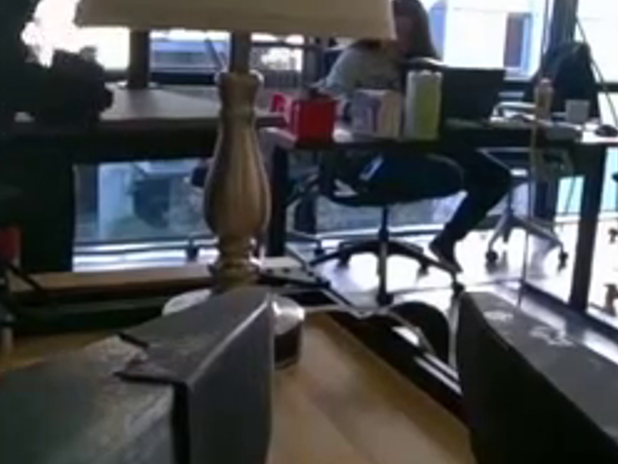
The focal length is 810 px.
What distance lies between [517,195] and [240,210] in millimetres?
3567

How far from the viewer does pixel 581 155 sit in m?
3.09

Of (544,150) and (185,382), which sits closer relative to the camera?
(185,382)

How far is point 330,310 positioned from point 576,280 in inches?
109.95

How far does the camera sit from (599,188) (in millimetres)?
3200

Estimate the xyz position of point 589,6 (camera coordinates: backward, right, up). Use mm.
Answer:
(-4207, 1479, 1193)

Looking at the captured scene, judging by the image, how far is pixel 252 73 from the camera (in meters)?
0.66

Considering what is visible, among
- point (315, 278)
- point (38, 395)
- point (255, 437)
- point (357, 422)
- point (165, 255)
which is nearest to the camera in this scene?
point (38, 395)

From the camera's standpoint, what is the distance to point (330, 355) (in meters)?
0.72

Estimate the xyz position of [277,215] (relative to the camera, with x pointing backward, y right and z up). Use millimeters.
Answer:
(-2929, -113, 62)

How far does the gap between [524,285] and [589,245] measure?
37.8 cm

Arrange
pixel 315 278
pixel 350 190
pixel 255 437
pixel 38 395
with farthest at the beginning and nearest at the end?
pixel 350 190
pixel 315 278
pixel 255 437
pixel 38 395

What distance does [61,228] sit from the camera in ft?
3.57

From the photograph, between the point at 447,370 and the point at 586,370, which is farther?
the point at 447,370

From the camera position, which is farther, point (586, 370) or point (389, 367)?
point (389, 367)

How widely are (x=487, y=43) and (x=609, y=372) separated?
4.02m

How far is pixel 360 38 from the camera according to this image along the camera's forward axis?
1.927 ft

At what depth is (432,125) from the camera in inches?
100.55

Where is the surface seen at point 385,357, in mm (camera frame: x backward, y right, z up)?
(-721, 67, -110)

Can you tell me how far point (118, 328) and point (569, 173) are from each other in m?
2.81

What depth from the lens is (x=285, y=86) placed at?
2839mm

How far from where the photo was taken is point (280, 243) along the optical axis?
2.93 metres

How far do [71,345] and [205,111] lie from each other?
58.1cm
